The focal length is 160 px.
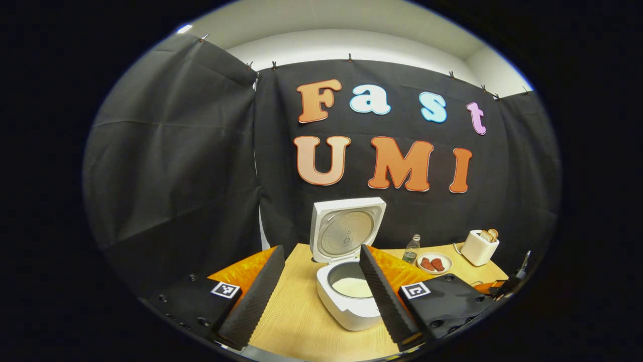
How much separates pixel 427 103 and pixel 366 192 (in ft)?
2.393

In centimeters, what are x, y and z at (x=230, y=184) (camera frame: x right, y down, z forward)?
(-49.2, 0.6, 76.7)

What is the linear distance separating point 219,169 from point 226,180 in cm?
7.9

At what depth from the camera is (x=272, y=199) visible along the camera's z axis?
1.022 metres

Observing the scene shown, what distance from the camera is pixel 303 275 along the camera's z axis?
0.588m

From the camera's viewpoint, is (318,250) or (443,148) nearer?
(318,250)

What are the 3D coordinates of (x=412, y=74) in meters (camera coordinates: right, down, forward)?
(0.584, -0.802, 0.687)

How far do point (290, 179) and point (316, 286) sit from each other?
2.320ft

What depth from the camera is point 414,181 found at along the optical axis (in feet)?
2.565

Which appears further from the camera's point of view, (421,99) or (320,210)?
(421,99)

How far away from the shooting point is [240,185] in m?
0.844

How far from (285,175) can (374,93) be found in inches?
31.31

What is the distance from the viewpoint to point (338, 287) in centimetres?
43.7

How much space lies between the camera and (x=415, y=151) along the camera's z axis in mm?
755

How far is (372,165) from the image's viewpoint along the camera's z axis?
0.825 metres

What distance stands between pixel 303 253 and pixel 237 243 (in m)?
0.388

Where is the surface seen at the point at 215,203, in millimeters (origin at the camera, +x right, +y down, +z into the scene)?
(-517, 113, 649)

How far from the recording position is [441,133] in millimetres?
706

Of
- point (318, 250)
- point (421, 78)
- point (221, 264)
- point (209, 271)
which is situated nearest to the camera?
point (318, 250)

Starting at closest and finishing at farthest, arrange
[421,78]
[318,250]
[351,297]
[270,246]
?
[351,297]
[318,250]
[421,78]
[270,246]

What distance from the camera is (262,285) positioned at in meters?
0.084

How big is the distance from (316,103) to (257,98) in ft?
1.417

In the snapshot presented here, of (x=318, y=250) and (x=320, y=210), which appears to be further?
(x=318, y=250)
